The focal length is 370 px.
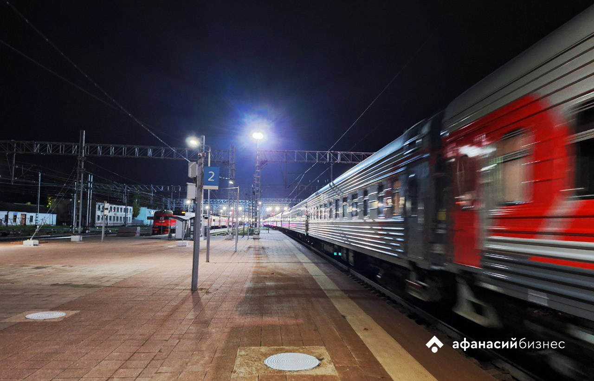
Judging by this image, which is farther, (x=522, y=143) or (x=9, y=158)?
(x=9, y=158)

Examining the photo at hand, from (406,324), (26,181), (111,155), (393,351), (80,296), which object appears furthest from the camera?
(26,181)

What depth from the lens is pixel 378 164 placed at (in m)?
8.59

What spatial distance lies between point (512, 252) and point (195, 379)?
330cm

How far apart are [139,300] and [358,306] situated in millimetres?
4176

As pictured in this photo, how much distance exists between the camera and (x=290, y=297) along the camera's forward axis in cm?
765

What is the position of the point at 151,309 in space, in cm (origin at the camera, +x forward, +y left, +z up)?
(646, 253, -206)

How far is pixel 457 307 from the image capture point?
507 centimetres

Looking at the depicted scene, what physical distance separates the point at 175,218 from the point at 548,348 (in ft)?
70.6

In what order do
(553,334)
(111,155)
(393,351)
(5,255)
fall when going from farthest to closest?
(111,155) → (5,255) → (393,351) → (553,334)

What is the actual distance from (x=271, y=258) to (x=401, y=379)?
12.2m

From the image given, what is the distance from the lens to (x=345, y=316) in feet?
20.4

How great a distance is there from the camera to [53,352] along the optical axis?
170 inches

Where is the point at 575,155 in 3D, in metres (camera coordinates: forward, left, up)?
(2.97, -2.23, 0.28)

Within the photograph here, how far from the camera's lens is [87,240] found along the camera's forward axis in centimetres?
2720

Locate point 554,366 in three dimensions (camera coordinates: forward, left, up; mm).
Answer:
(3654, -2528, -1732)

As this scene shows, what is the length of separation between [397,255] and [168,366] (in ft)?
14.2

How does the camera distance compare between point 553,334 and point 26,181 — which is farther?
point 26,181

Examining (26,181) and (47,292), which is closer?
(47,292)

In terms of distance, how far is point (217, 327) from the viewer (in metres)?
5.40

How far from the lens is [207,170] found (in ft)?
33.1

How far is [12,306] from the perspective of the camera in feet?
21.7

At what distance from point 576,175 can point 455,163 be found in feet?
6.75
